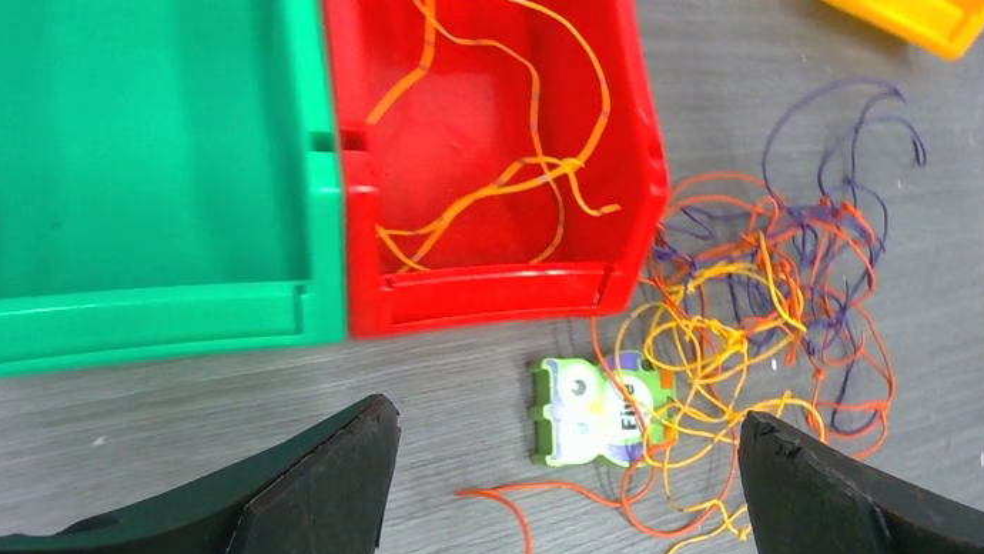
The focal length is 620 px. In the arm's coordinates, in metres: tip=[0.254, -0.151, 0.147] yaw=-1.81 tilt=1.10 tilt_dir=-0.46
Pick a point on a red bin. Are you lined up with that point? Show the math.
Red bin: pixel (447, 139)
Going straight down, the gripper lands at: (446, 438)
Offset right in the image ≈ -0.007 m
Offset up in the image ≈ 0.138 m
Image right, in the arm's axes = (cos(yaw), sin(yaw)) = (cos(-1.81), sin(-1.81)) = (-0.237, -0.972)
Image up, in the arm's axes = (-sin(yaw), cos(yaw)) = (0.972, -0.237)
Move = offset right × image right + offset up × image up = -0.007 × (-0.237, -0.972) + 0.138 × (0.972, -0.237) = (0.136, -0.026) m
New position = tip + move = (0.254, -0.151) + (0.136, -0.026) = (0.390, -0.177) m
Distance to move = √(0.136² + (-0.026)²) = 0.138 m
Lined up (within 0.02 m)? 0.138 ≥ 0.02, so no
